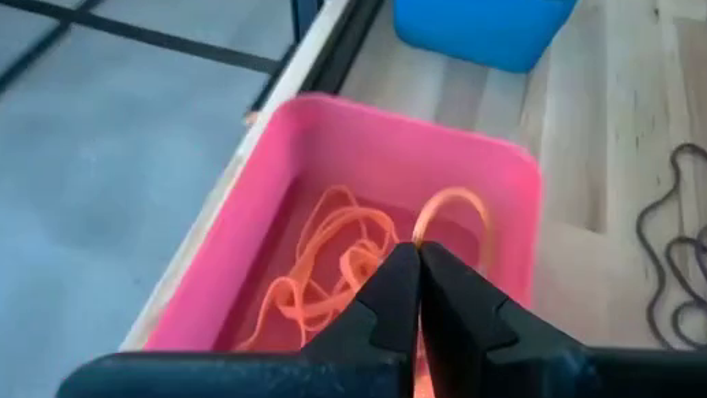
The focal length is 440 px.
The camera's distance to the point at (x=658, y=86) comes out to 31.4 centimeters.
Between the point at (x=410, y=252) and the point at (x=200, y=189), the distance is 125.7 centimeters.
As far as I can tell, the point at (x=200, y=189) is 127.5 centimeters from the camera.
